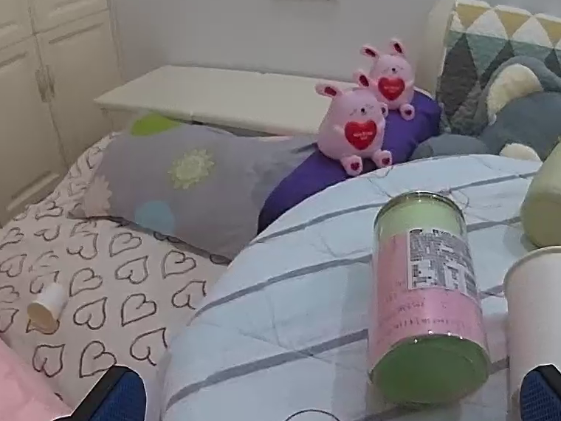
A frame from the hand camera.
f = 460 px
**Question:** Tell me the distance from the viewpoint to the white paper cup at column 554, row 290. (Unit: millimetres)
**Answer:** 241 millimetres

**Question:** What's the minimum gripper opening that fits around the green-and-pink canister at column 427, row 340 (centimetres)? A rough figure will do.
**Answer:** 6 centimetres

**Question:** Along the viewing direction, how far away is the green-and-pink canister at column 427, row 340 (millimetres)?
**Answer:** 215 millimetres

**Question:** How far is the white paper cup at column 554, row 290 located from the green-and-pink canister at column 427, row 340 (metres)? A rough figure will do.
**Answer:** 0.09 metres

